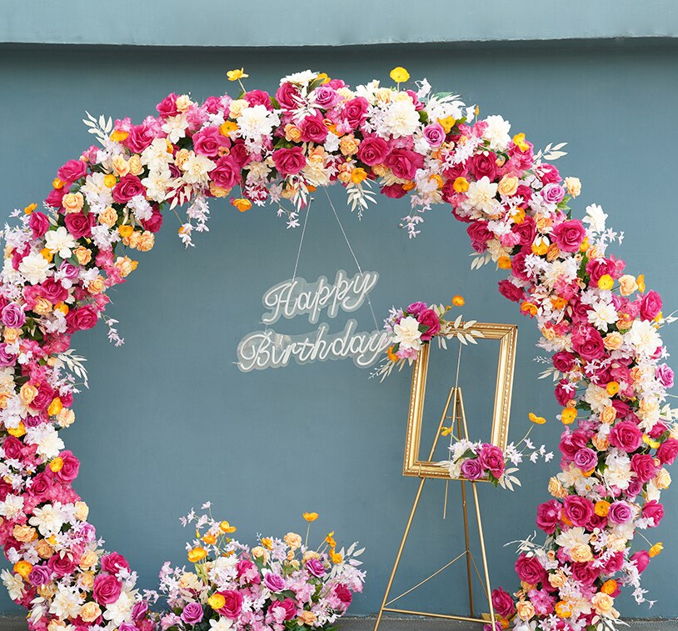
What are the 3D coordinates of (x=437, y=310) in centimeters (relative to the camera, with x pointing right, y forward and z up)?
(42, 378, 2)

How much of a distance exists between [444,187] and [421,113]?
306 mm

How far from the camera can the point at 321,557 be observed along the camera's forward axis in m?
3.81

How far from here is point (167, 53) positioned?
164 inches

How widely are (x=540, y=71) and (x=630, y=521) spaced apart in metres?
2.11

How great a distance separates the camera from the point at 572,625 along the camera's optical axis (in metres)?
3.44

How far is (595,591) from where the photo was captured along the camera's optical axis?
344 cm

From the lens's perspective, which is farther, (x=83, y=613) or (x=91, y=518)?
(x=91, y=518)

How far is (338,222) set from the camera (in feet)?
13.6

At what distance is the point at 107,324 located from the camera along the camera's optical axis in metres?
4.10

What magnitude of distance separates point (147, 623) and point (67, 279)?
143cm

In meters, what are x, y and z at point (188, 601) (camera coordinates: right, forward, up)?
(-0.61, 3.51, -1.15)

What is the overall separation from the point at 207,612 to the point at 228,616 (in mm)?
166

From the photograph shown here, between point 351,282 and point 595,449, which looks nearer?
point 595,449

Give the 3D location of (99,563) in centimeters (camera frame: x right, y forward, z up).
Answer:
(-99, 361, -103)

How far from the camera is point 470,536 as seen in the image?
159 inches

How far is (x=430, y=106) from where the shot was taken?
3477 millimetres

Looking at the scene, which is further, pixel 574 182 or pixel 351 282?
pixel 351 282

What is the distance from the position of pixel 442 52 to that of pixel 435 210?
74 centimetres

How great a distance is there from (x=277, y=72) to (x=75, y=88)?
96 cm

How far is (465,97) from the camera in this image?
13.7ft
